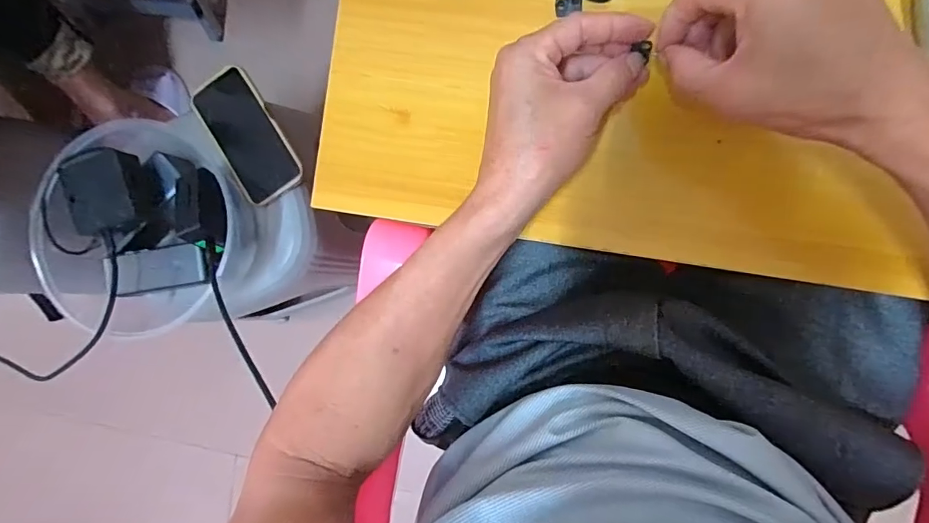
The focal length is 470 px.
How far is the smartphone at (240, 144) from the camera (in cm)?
57.4
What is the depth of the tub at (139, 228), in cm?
54.8
